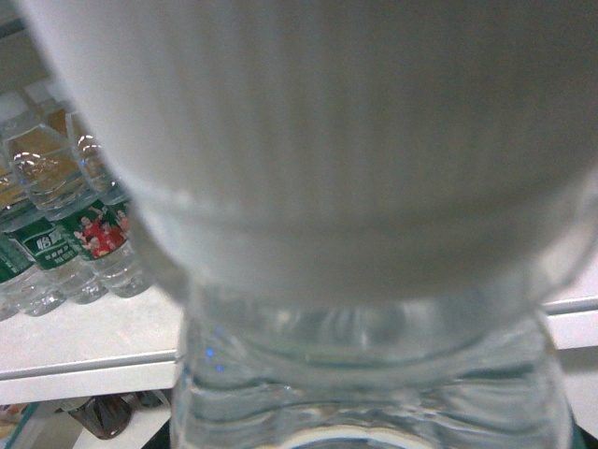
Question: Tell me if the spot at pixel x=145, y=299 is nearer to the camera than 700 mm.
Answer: Yep

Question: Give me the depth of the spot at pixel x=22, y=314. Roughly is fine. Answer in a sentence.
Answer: It's 465 mm away.

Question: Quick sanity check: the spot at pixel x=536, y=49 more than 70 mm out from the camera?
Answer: Yep

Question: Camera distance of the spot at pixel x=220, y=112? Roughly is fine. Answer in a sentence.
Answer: The spot at pixel x=220, y=112 sits about 199 mm away.

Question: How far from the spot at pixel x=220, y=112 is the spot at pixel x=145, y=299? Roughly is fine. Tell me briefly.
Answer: Around 292 mm.

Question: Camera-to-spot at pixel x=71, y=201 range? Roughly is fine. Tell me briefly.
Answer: Maybe 350 mm.

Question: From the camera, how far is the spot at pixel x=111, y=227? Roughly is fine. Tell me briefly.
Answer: 375 mm or so.

